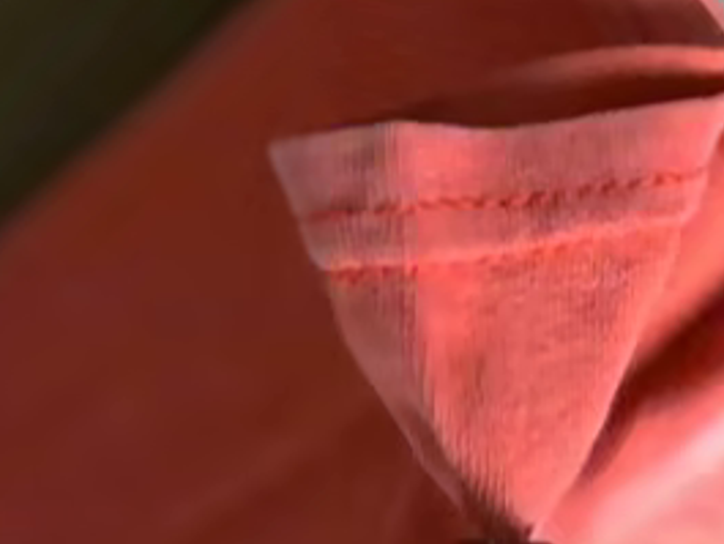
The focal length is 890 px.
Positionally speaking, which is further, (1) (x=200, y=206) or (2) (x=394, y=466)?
(2) (x=394, y=466)

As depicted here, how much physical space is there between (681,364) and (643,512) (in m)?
0.046

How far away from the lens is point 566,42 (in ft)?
0.561

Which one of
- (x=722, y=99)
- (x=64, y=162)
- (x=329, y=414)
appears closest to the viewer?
(x=722, y=99)

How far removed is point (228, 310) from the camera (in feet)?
0.666

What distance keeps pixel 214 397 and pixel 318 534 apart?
45 mm

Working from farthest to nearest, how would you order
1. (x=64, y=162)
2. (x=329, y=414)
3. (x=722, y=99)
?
(x=329, y=414), (x=64, y=162), (x=722, y=99)

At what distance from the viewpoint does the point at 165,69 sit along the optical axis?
0.181 m

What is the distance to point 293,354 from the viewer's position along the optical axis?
20.6 cm

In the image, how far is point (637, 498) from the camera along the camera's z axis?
222mm

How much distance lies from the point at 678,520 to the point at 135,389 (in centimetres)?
14.0

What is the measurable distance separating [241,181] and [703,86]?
0.316 feet

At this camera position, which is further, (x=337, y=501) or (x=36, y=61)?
(x=337, y=501)

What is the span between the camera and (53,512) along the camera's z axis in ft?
0.754

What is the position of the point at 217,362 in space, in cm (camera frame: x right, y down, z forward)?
(-3.2, 2.0, 20.9)

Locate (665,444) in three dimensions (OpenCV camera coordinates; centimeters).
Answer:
(7.6, 4.3, 21.4)

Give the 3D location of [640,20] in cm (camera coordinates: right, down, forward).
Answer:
(5.5, -4.9, 16.7)

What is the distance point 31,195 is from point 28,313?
0.093 ft

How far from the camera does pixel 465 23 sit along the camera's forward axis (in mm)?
172

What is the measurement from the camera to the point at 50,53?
181mm

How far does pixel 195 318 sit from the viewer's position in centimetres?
20.4

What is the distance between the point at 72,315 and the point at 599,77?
0.125 m

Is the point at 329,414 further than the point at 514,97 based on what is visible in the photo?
Yes
